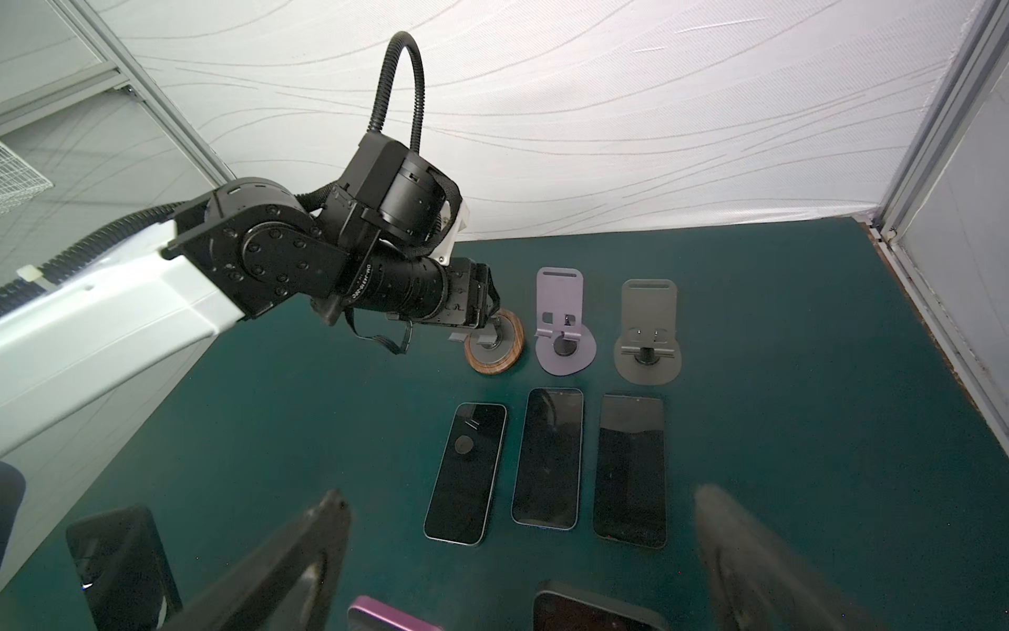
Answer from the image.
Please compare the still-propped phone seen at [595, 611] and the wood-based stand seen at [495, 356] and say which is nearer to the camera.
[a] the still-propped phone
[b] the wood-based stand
[a]

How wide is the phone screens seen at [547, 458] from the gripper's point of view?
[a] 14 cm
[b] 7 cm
[b]

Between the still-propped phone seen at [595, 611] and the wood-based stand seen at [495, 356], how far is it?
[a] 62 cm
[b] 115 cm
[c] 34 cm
[c]

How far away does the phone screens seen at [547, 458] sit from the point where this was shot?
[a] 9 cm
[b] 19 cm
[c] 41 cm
[c]

